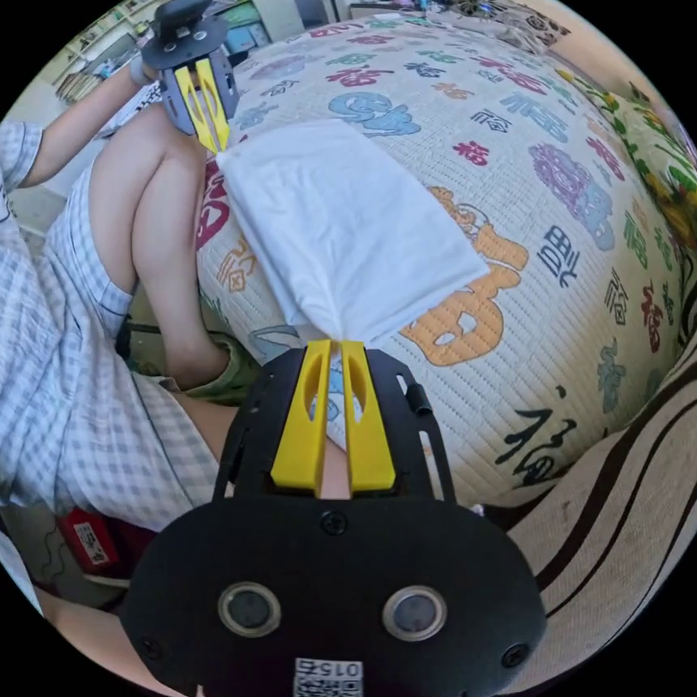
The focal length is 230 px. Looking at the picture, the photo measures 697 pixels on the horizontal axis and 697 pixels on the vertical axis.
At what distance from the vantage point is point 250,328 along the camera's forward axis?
24.5 cm

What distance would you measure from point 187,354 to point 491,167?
0.522m

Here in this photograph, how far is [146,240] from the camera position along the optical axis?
0.722 feet

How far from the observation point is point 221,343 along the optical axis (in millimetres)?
344

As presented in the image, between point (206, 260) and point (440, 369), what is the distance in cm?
32.6

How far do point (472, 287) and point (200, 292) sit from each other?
376 mm

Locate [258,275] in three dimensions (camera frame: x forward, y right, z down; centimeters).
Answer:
(23.1, -9.9, -8.1)

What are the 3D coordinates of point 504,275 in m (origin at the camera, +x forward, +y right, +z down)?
(0.197, 0.162, -0.074)

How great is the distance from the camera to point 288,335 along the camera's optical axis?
0.224 m

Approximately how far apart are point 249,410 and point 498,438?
22.9 centimetres

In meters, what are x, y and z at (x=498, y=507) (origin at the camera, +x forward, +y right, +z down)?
(0.173, 0.157, 0.164)

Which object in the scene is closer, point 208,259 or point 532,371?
point 532,371

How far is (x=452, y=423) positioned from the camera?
0.197 meters

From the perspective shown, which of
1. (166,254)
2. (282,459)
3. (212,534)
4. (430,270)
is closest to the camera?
(212,534)

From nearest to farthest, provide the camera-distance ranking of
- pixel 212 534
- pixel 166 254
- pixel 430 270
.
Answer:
pixel 212 534, pixel 430 270, pixel 166 254

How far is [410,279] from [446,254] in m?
0.039

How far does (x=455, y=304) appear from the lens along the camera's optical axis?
204mm

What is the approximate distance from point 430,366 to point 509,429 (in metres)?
0.109

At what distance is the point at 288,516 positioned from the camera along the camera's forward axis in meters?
0.045

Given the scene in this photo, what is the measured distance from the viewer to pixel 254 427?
72 mm

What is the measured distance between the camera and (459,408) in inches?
7.77

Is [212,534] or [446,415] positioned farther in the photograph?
[446,415]

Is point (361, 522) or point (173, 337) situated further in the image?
point (173, 337)
